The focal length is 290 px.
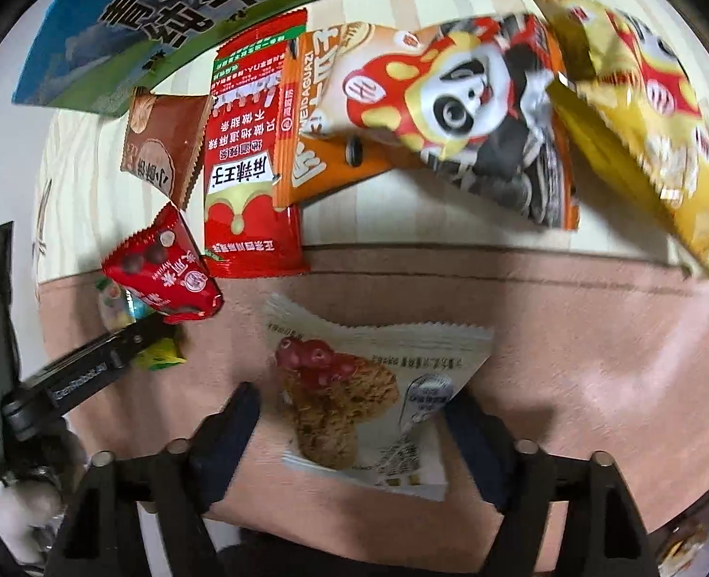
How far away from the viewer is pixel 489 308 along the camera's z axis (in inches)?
3.56

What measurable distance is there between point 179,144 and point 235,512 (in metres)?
0.26

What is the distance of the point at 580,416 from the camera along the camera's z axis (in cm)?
7.3

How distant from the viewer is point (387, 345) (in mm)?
102

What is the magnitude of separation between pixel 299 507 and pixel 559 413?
16.0 centimetres

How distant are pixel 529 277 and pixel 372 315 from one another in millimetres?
58

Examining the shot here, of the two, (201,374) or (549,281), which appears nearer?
(549,281)

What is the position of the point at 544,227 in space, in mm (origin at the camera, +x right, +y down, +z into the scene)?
(63, -21, 81)

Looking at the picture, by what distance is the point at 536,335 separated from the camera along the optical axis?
0.269 feet

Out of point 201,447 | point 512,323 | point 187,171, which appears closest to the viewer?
point 201,447

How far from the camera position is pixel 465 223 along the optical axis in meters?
0.09

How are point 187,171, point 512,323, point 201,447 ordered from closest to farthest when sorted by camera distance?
point 201,447, point 512,323, point 187,171

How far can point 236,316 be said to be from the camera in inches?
5.12

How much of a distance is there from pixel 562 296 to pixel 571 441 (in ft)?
0.18

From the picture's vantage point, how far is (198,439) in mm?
65

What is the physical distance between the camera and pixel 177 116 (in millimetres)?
115

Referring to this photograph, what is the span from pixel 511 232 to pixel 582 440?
82mm

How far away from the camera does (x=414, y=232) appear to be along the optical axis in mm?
97

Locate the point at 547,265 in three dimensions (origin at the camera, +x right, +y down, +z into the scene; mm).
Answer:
(64, -9, 82)

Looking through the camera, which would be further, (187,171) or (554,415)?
(187,171)

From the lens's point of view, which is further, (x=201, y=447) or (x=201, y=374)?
(x=201, y=374)

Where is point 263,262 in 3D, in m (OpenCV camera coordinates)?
(-0.037, -0.011, 0.115)

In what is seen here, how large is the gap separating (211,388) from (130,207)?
0.429 ft
